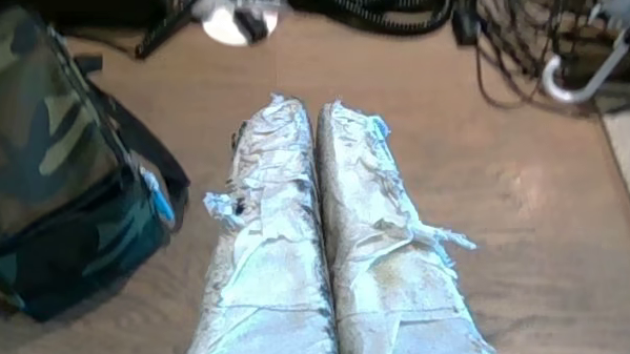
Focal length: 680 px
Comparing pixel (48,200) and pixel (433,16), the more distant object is pixel (433,16).
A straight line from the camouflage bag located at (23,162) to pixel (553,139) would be 68.1 cm long.
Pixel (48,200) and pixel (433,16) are 65.8 cm apart.
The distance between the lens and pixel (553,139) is 95.2 cm.
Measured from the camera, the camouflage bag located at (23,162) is 67.6 cm away.
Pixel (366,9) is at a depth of 104.8 cm.
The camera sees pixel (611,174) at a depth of 92.7 cm.
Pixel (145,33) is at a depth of 101.2 cm.
